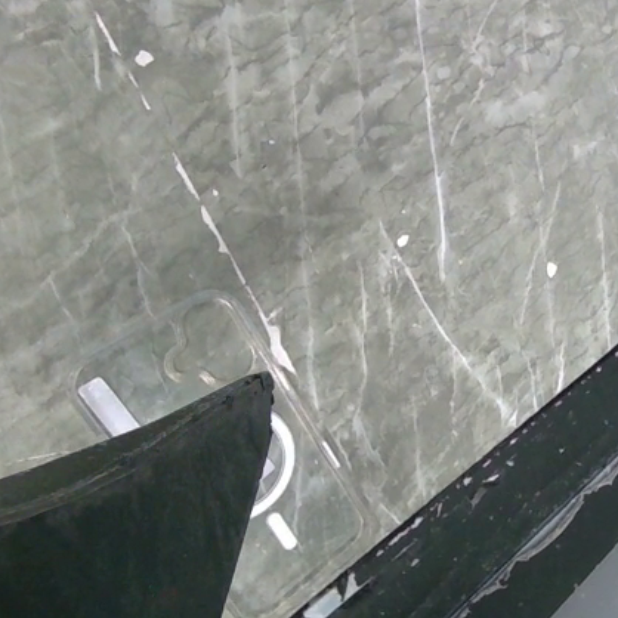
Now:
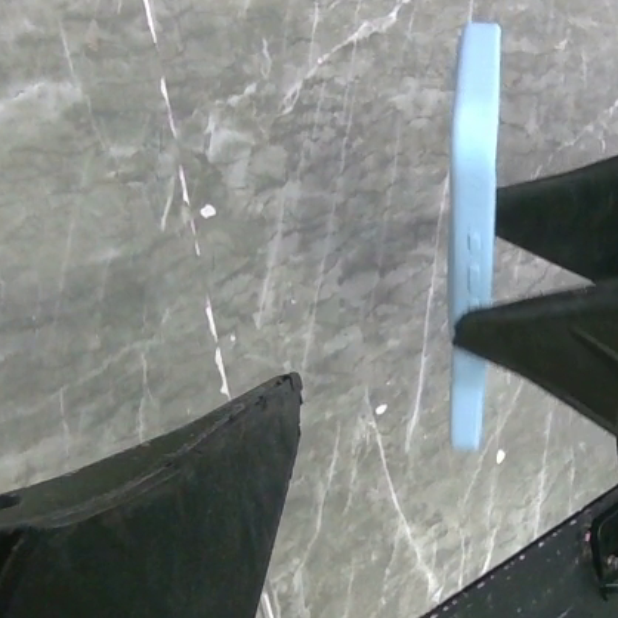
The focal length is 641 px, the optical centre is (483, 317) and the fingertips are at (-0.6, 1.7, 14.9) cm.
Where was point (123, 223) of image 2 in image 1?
[53, 90]
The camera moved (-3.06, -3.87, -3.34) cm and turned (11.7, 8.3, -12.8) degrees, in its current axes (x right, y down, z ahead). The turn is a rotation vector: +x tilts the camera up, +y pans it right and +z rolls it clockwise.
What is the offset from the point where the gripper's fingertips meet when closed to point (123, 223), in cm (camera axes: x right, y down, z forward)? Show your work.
Match in image 1: (53, 90)
Lens distortion: small
Without the rotation = (53, 90) rotated by (-11.7, -8.3, 12.8) degrees = (-8, 111)
Shift in x = -8 - 123 = -131 px
Pixels from centre = -8 - 483 = -491 px
Depth = (focal length * move right - pixels from centre * move ahead) / shift = (641 * (-3.06) - (-491) * (-3.34)) / (-131) = (-1961.46 - 1639.94) / (-131) = -3601.4 / (-131) = 27.5 cm
Right of the camera ~ -15.6 cm
Down from the camera ~ -4.1 cm
From the fingertips = (right, down, depth) - fingertips = (-15.6, -4.1, 27.5) - (-0.6, 1.7, 14.9) = (-15.0, -5.8, 12.6) cm
Between the fingers? no
